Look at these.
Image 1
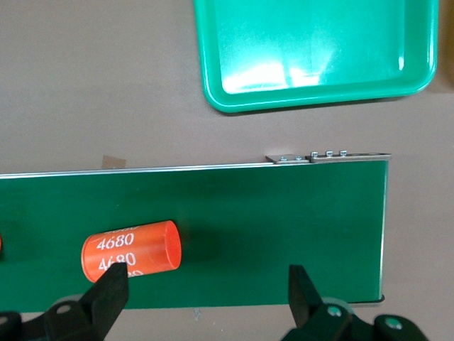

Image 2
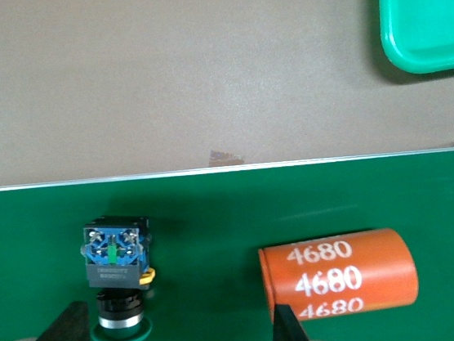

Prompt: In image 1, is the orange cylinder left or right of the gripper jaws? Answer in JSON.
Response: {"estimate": "left"}

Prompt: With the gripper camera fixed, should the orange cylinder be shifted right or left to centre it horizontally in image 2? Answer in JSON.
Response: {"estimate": "left"}

